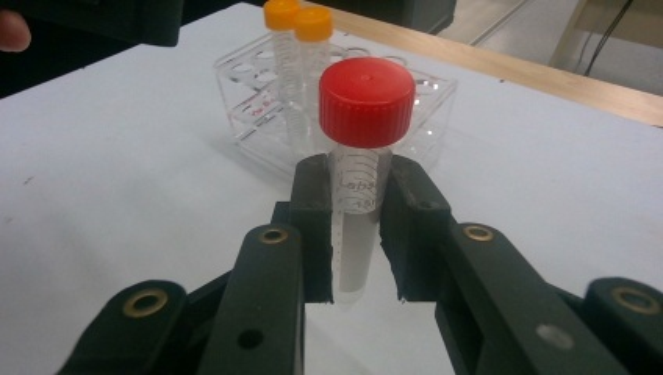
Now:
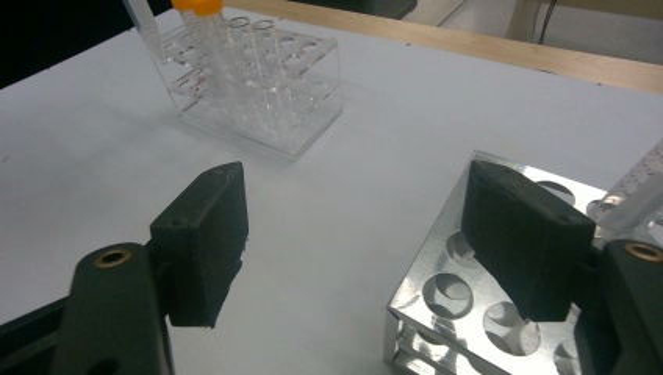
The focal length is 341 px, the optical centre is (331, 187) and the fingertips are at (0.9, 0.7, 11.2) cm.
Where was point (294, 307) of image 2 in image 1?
out of view
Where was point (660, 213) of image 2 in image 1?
out of view
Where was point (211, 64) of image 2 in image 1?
[297, 97]
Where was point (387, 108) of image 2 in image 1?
[491, 163]
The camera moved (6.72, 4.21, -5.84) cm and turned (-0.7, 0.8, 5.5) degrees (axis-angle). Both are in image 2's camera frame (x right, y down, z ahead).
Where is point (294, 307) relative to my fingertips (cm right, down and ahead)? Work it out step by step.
Match in image 1: out of view, so can't triangulate
Depth by eye ≈ 20.7 cm
Right of the camera = (x - centre x) · depth / focal length = (294 - 331) · 20.7 / 341 = -2.2 cm
Down from the camera = (y - centre y) · depth / focal length = (307 - 187) · 20.7 / 341 = 7.3 cm
Offset = (right, down, depth) - fingertips = (-2.2, 7.3, 20.7) - (0.9, 0.7, 11.2) = (-3.1, 6.6, 9.5) cm
Between the fingers? no
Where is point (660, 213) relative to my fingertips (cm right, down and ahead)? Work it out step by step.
Match in image 1: out of view, so can't triangulate
Depth by eye ≈ 14.2 cm
Right of the camera = (x - centre x) · depth / focal length = (660 - 331) · 14.2 / 341 = 13.7 cm
Down from the camera = (y - centre y) · depth / focal length = (213 - 187) · 14.2 / 341 = 1.1 cm
Offset = (right, down, depth) - fingertips = (13.7, 1.1, 14.2) - (0.9, 0.7, 11.2) = (12.8, 0.4, 3.0) cm
Between the fingers? no
